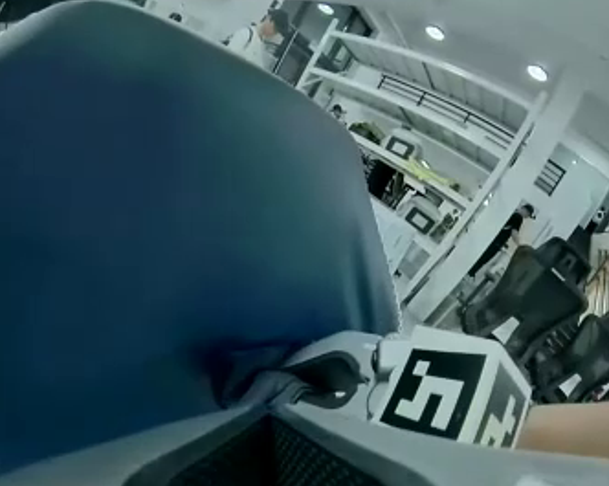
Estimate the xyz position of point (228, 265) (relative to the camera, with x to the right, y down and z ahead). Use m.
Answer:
(-0.050, 0.014, 0.177)

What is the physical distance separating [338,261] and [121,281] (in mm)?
180

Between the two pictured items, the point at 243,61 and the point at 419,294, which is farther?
the point at 419,294

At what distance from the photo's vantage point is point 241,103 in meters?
0.157

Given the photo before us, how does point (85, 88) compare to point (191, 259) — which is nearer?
point (85, 88)

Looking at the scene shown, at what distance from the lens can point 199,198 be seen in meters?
0.152

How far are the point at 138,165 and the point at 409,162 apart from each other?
2.155m

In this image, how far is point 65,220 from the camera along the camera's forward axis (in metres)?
0.102

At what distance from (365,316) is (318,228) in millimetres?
114

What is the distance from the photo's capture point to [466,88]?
1.961m

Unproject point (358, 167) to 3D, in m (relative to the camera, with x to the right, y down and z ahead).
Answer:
(0.050, -0.069, 0.253)

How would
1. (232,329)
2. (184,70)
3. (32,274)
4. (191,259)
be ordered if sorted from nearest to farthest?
(32,274), (184,70), (191,259), (232,329)

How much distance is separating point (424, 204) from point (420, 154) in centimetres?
40.8

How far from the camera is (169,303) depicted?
0.501ft

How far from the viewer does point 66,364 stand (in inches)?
4.39

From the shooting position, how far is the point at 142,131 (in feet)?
0.395

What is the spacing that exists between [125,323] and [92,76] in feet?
0.436

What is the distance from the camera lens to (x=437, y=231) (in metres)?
2.174

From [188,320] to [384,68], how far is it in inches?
122.89

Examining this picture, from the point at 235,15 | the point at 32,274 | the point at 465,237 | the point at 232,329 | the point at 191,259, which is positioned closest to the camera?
the point at 32,274

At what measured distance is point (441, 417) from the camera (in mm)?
118

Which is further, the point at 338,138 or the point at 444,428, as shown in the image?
the point at 338,138

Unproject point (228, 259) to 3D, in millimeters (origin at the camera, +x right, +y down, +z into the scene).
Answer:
(-50, 11, 176)
